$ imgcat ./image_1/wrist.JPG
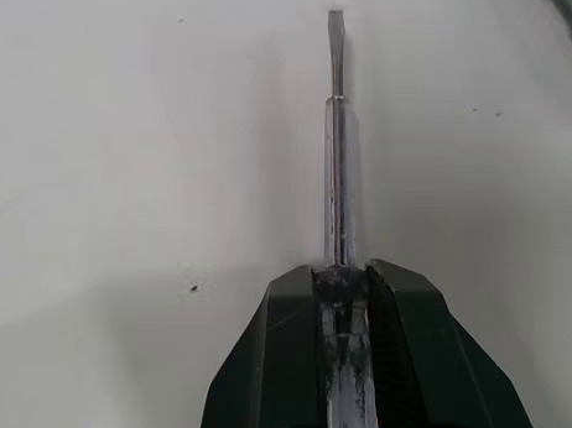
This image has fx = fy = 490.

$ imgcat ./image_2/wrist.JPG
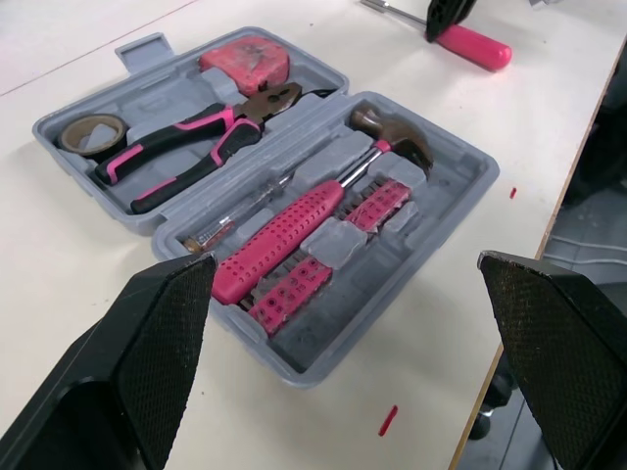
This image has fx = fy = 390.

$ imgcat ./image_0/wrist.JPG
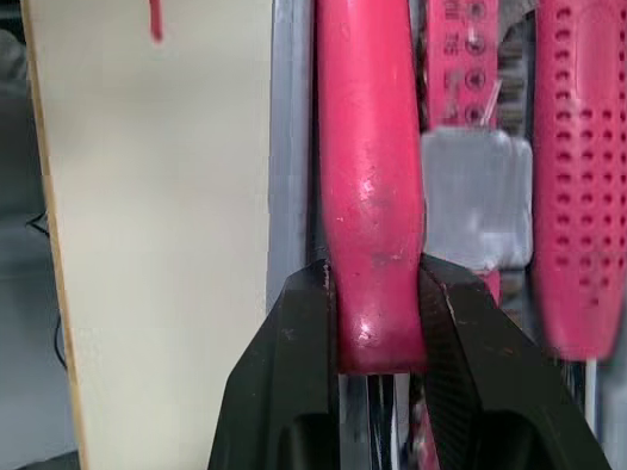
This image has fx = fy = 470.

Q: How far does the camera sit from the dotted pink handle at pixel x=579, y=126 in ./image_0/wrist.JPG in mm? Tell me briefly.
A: About 103 millimetres.
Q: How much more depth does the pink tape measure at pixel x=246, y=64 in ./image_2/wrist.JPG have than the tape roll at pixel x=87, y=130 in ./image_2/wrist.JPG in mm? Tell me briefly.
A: Depth difference is 44 millimetres.
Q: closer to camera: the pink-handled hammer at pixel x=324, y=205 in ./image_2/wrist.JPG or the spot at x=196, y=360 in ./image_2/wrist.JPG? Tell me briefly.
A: Closer: the spot at x=196, y=360 in ./image_2/wrist.JPG
